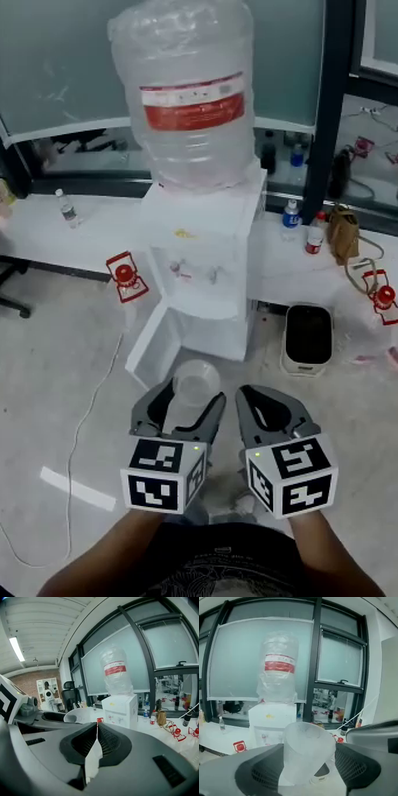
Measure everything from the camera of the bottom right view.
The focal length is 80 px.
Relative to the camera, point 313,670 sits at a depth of 1.003 m.
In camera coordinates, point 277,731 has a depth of 0.487 m.
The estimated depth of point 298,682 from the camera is 1.087 m.
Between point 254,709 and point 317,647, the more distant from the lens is point 317,647.
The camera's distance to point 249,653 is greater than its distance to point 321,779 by 0.550 m.
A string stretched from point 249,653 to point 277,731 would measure 1.088 m.
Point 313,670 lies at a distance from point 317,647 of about 0.323 m.
